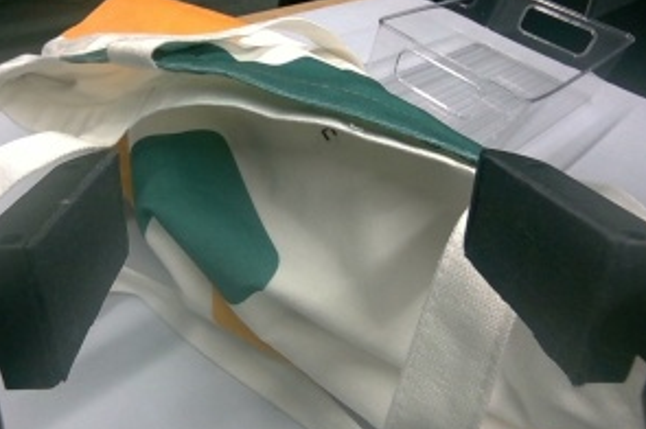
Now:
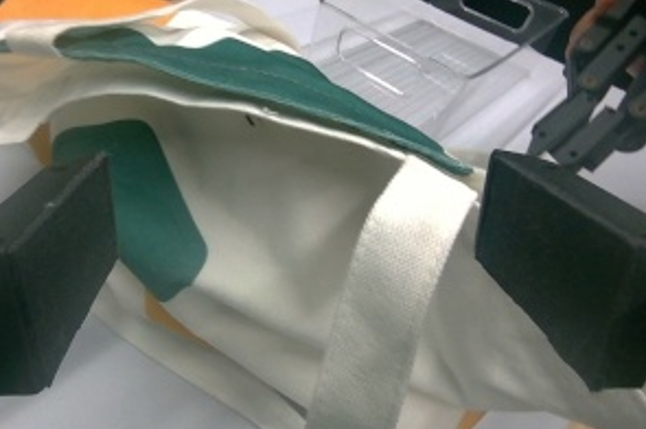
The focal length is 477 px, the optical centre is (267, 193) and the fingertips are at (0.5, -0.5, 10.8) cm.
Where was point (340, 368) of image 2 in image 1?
[421, 375]
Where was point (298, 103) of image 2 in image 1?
[384, 121]
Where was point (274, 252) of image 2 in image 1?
[345, 264]
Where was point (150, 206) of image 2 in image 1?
[222, 213]
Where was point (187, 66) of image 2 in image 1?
[275, 82]
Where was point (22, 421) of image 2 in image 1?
[82, 417]
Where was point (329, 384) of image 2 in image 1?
[409, 389]
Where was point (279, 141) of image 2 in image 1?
[352, 155]
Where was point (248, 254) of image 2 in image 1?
[320, 264]
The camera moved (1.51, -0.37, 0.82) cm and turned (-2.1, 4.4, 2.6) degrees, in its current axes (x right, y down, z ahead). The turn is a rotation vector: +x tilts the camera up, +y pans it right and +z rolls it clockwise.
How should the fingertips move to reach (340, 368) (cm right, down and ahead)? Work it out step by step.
In image 1: (421, 375)
Lens distortion: small
Without the rotation = (421, 375) rotated by (2.1, -4.4, -2.6) degrees = (387, 345)
Disparity in x = 387 - 340 = 47 px
Pixels from centre = 387 - 267 = 120 px
Depth = (focal length · move right - pixels from centre · move ahead) / disparity = (477 · 1.51 - 120 · 0.82) / 47 = (720.27 - 98.4) / 47 = 621.87 / 47 = 13.2 cm
Right of the camera = (x - centre x) · depth / focal length = (340 - 267) · 13.2 / 477 = 2.0 cm
Down from the camera = (y - centre y) · depth / focal length = (368 - 193) · 13.2 / 477 = 4.8 cm
Offset = (right, down, depth) - fingertips = (2.0, 4.8, 13.2) - (0.5, -0.5, 10.8) = (1.5, 5.3, 2.4) cm
If I closed now, would that point be between the fingertips? no
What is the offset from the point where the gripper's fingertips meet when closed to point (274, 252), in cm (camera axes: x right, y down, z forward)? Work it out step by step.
In image 1: (345, 264)
Lens distortion: small
Without the rotation = (345, 264) rotated by (2.1, -4.4, -2.6) degrees = (310, 243)
Disparity in x = 310 - 274 = 36 px
Pixels from centre = 310 - 267 = 43 px
Depth = (focal length · move right - pixels from centre · move ahead) / disparity = (477 · 1.51 - 43 · 0.82) / 36 = (720.27 - 35.26) / 36 = 685.01 / 36 = 19.0 cm
Right of the camera = (x - centre x) · depth / focal length = (274 - 267) · 19.0 / 477 = 0.3 cm
Down from the camera = (y - centre y) · depth / focal length = (252 - 193) · 19.0 / 477 = 2.4 cm
Offset = (right, down, depth) - fingertips = (0.3, 2.4, 19.0) - (0.5, -0.5, 10.8) = (-0.2, 2.9, 8.2) cm
If I closed now, would that point be between the fingertips? no
